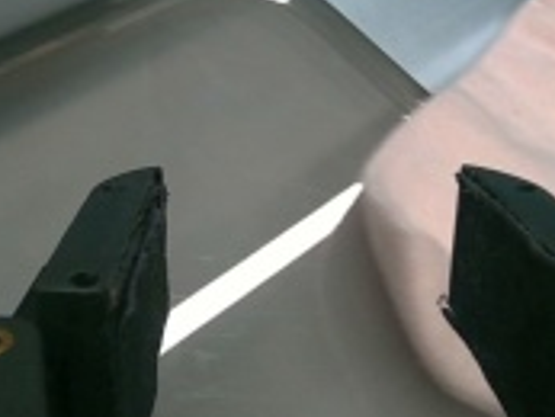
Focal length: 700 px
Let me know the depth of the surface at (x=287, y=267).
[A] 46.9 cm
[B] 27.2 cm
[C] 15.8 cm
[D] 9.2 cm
[C] 15.8 cm
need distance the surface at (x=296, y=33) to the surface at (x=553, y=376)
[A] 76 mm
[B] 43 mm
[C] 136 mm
[C] 136 mm
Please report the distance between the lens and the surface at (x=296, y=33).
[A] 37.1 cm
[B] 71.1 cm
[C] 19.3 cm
[C] 19.3 cm
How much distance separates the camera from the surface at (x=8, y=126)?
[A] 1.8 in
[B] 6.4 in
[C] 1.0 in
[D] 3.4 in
[B] 6.4 in
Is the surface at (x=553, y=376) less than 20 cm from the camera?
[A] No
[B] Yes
[B] Yes
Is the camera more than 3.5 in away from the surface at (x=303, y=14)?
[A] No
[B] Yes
[B] Yes
